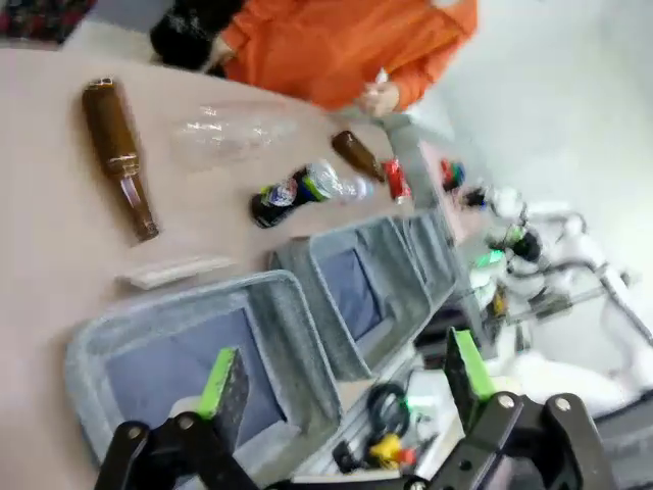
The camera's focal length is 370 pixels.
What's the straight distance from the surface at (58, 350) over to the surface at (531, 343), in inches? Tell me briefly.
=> distance from the surface at (58, 350) to the surface at (531, 343) is roughly 124.4 in
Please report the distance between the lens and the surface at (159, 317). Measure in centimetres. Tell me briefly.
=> The distance from the camera to the surface at (159, 317) is 36.7 cm.
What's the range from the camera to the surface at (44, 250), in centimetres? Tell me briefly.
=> The camera sees the surface at (44, 250) at a depth of 28.7 cm.
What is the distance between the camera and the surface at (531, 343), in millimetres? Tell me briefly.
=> The camera sees the surface at (531, 343) at a depth of 2677 mm.
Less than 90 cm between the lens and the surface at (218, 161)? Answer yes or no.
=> yes
